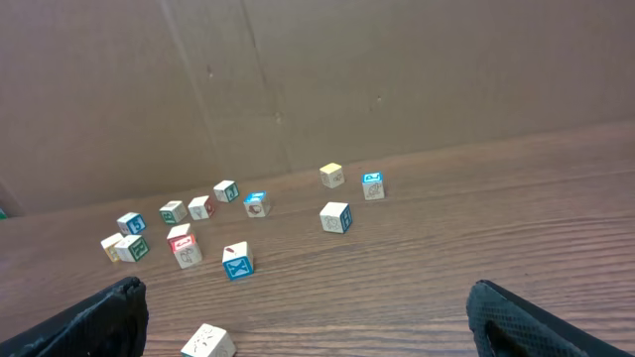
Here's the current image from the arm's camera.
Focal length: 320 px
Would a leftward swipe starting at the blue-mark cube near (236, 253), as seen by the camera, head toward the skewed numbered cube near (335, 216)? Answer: no
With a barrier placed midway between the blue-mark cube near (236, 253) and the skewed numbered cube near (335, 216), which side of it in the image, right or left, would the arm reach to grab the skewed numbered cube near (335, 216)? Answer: right
